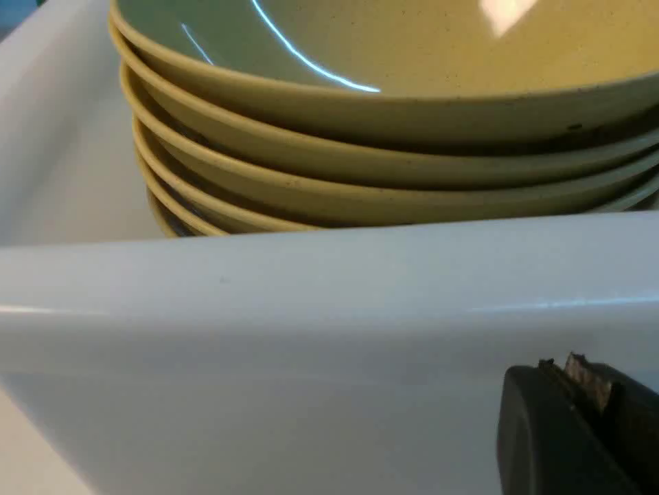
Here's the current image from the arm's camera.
depth of pixel column 294, row 217 ... 17 cm
the white tub at column 291, row 288 camera distance ... 10 cm
camera-to-pixel column 219, row 148 distance ... 17 cm
spatial distance the white tub at column 291, row 288 to pixel column 219, row 148 ... 8 cm
